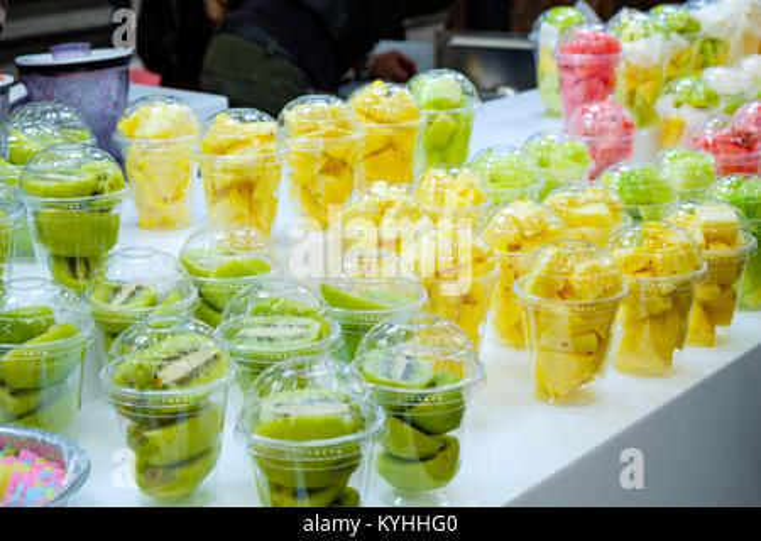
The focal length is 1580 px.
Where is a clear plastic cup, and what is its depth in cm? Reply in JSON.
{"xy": [420, 403], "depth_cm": 117.3}
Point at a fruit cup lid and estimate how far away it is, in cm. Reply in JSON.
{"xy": [310, 411], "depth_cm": 111.1}
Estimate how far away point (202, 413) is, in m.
1.160
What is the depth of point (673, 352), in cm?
147.3
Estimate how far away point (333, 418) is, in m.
1.109
